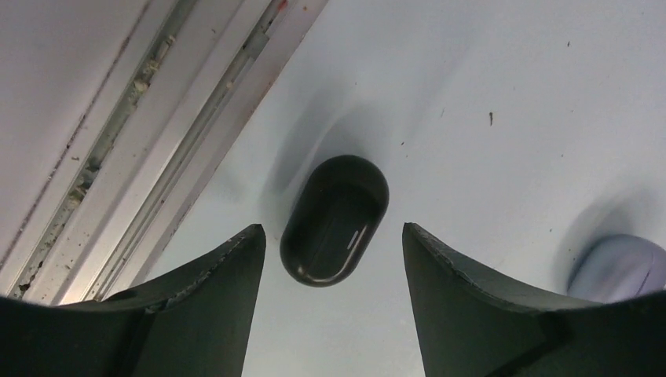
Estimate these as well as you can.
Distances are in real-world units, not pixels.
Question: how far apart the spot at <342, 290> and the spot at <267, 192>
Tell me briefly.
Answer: Estimated: 72 millimeters.

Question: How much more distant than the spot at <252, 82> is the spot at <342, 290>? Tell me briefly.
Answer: Roughly 34 millimeters farther from the camera.

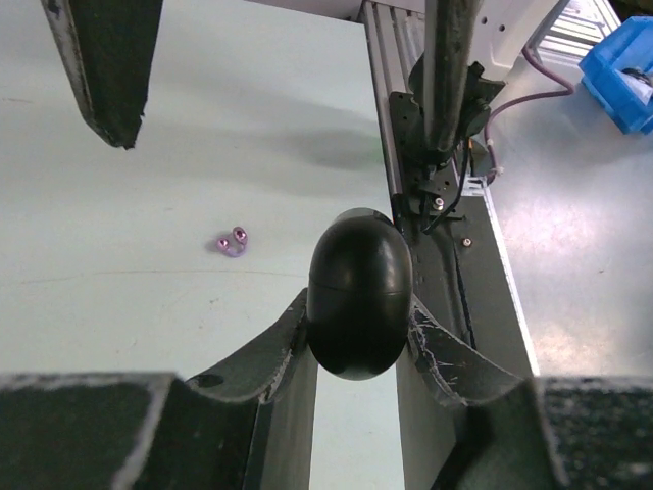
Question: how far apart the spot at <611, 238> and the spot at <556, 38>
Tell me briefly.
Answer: Estimated: 446 millimeters.

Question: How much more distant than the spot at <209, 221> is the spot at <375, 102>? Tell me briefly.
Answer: Roughly 139 millimeters farther from the camera.

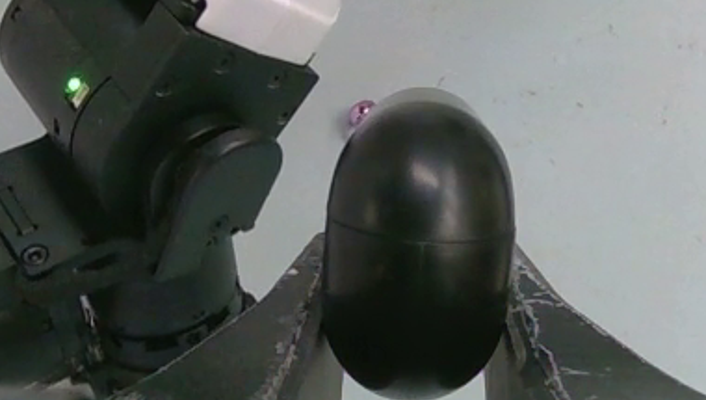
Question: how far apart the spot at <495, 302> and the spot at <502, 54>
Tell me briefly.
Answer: Estimated: 382 millimeters.

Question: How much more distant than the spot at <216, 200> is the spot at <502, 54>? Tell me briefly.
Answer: Roughly 221 millimeters farther from the camera.

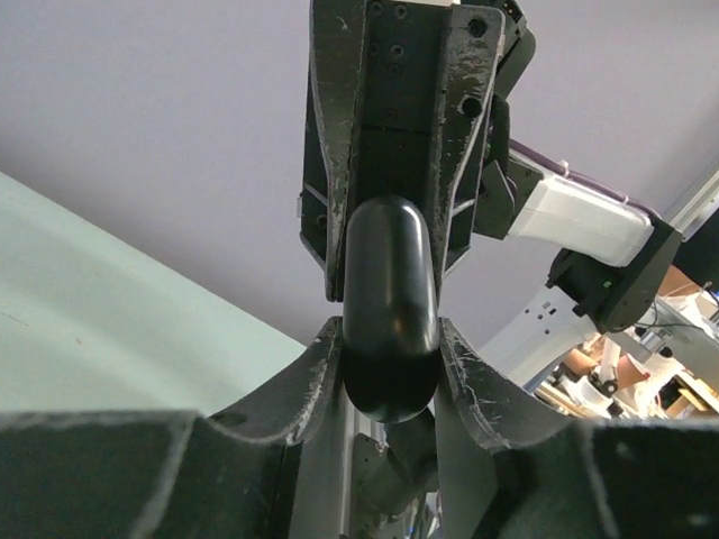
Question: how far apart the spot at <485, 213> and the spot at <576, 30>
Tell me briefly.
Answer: Estimated: 522 millimeters.

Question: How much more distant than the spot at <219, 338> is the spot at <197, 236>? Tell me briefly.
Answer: Roughly 109 millimeters farther from the camera.

